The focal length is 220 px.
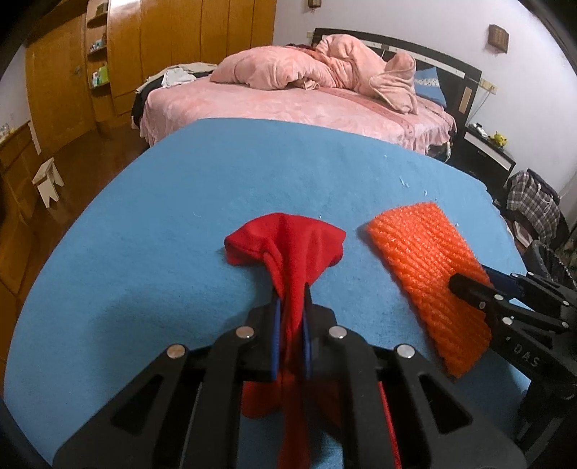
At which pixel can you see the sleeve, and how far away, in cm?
(426,260), 15.3 cm

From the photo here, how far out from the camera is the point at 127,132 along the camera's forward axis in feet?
5.601

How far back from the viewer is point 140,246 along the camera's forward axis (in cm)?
15.2

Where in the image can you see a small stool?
[47, 180]

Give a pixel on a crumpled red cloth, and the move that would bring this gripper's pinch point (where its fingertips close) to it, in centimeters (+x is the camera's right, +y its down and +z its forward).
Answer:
[289,245], offset (0.0, -3.0, -1.0)

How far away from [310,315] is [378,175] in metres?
0.225

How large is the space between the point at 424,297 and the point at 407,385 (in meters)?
0.108

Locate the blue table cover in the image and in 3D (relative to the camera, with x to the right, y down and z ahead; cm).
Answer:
[216,180], at (-7.7, -5.9, 21.8)

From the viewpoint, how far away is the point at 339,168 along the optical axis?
0.256 meters

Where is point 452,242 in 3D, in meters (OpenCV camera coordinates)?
(0.145, 0.005, 0.160)

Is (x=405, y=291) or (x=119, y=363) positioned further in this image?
(x=405, y=291)

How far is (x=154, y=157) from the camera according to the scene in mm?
253

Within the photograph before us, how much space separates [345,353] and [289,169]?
0.213 m

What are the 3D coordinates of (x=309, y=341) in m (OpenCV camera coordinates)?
(0.007, 0.037, 0.073)

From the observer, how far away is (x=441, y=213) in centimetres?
18.5

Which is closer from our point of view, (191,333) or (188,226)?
(191,333)

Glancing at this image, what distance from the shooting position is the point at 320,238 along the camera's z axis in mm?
132

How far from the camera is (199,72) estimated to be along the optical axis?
1.097 metres

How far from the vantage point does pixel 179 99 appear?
2.152ft

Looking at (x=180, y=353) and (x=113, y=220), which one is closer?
(x=180, y=353)

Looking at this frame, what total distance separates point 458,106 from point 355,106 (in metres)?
1.510
